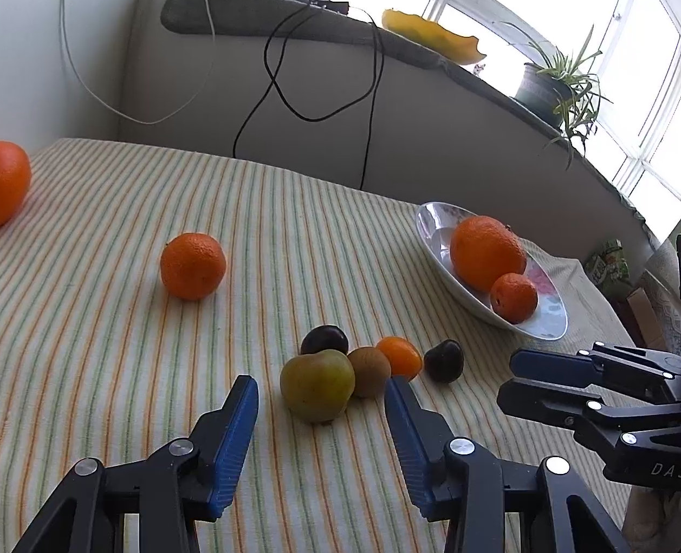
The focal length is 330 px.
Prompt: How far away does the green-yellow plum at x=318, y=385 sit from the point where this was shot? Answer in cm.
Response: 13 cm

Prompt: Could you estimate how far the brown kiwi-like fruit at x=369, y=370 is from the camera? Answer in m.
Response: 0.16 m

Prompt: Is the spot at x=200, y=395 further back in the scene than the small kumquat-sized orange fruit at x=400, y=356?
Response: No

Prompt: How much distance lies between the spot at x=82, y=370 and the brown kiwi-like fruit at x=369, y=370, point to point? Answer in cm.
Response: 14 cm

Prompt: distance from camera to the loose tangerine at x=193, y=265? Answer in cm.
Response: 16 cm

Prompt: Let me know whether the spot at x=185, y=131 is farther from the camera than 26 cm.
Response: Yes

